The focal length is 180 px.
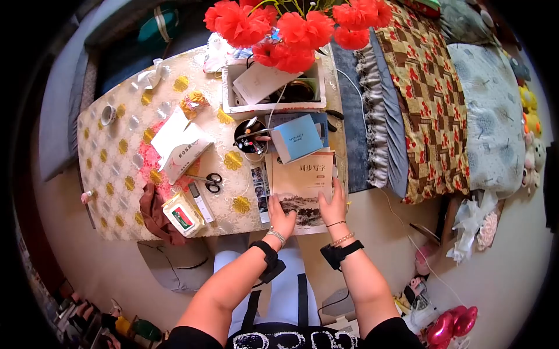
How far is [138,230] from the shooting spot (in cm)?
57.5

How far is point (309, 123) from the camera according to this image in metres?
0.425

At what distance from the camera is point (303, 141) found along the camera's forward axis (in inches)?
16.99

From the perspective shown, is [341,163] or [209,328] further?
[341,163]

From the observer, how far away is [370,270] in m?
0.343

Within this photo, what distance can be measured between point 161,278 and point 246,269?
4.069ft

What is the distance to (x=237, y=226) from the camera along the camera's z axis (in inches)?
24.57

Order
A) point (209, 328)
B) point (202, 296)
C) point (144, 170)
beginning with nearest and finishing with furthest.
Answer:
point (209, 328), point (202, 296), point (144, 170)

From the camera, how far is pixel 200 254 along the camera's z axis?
1.001 metres

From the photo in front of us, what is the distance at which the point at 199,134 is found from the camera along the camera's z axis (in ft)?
1.606

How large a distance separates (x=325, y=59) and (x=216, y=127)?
45.2 centimetres

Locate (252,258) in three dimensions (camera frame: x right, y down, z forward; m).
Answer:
(-0.067, 0.145, 0.342)

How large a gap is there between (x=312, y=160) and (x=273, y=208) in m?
0.186

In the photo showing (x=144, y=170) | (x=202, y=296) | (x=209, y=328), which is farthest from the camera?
(x=144, y=170)

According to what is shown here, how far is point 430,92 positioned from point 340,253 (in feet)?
2.952

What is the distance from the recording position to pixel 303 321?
1.345ft

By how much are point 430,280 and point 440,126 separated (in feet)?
5.895

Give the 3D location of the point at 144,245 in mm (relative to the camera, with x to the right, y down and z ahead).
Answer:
(-985, 412, 918)

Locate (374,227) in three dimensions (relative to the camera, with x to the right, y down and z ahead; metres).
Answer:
(0.704, 0.322, 1.268)

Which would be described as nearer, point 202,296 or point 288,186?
point 202,296

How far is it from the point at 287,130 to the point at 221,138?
241 millimetres

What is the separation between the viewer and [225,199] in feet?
1.948

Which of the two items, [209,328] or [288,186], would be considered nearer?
[209,328]
